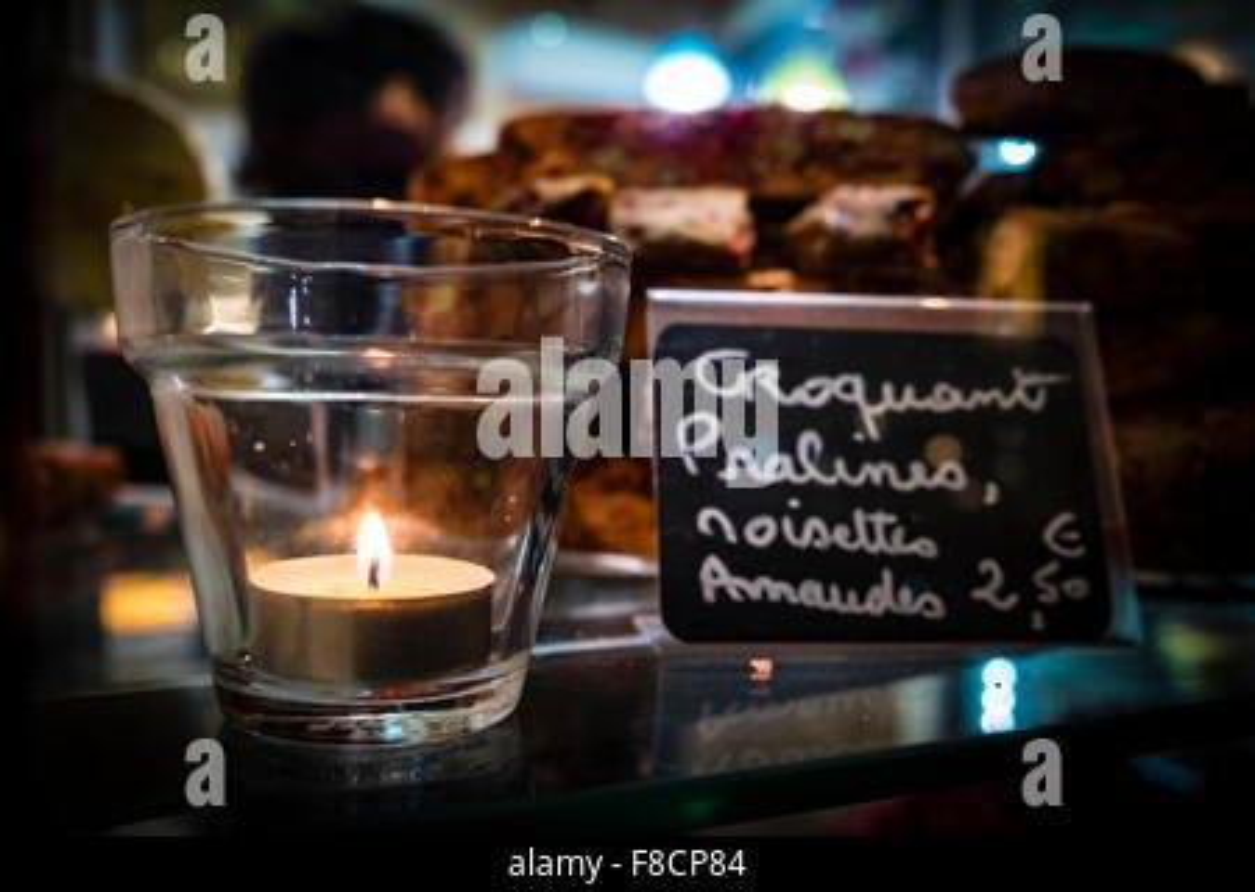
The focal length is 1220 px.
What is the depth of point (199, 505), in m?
0.194
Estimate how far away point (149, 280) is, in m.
0.190
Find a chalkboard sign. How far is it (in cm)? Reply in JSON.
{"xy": [885, 472], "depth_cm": 24.7}
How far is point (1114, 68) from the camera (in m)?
0.301
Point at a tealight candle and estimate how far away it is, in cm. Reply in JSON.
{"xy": [369, 614], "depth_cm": 18.1}
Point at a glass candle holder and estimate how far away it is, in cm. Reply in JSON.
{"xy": [358, 447], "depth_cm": 21.1}
